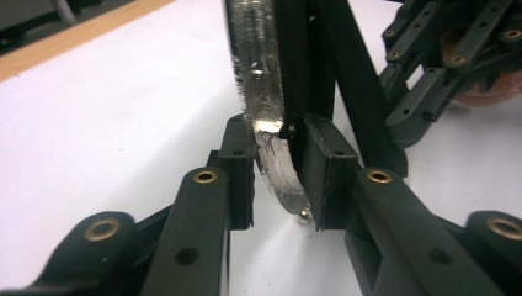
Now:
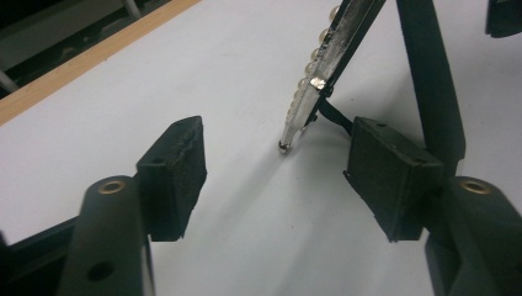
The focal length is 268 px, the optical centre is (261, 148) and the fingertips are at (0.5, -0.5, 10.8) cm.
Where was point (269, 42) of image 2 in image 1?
[216, 67]
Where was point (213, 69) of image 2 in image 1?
[155, 94]
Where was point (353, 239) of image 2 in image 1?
out of view
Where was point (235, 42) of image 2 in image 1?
[180, 64]
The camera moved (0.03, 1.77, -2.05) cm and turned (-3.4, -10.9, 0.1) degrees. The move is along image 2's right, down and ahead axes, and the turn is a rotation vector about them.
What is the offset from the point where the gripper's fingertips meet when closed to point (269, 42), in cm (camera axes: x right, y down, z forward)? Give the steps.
Same point in image 1: (216, 67)
Lens distortion: small
Corrected for the turn = (216, 67) rotated by (3.4, 10.9, -0.1) degrees = (267, 51)
Parallax in y = 51 - 42 = 9 px, too small to triangulate
Estimated depth ≈ 30.6 cm
Right of the camera = (x - centre x) * depth / focal length = (269 - 261) * 30.6 / 268 = 0.9 cm
Down from the camera = (y - centre y) * depth / focal length = (42 - 148) * 30.6 / 268 = -12.1 cm
From the fingertips = (right, down, depth) - fingertips = (0.9, -12.1, 30.6) - (0.5, -0.5, 10.8) = (0.4, -11.6, 19.8) cm
Between the fingers? no
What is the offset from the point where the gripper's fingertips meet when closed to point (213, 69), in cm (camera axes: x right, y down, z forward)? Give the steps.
Same point in image 1: (155, 94)
Lens distortion: small
Corrected for the turn = (155, 94) rotated by (3.4, 10.9, -0.1) degrees = (209, 81)
Parallax in y = 81 - 69 = 12 px
Pixels from centre = 81 - 148 = -67 px
Depth = (focal length * move down - pixels from centre * move ahead) / parallax = (268 * 1.77 - (-67) * (-2.05)) / 12 = (474.36 - 137.35) / 12 = 337.01 / 12 = 28.1 cm
Right of the camera = (x - centre x) * depth / focal length = (213 - 261) * 28.1 / 268 = -5.0 cm
Down from the camera = (y - centre y) * depth / focal length = (69 - 148) * 28.1 / 268 = -8.3 cm
From the fingertips = (right, down, depth) - fingertips = (-5.0, -8.3, 28.1) - (0.5, -0.5, 10.8) = (-5.5, -7.8, 17.3) cm
Between the fingers? no
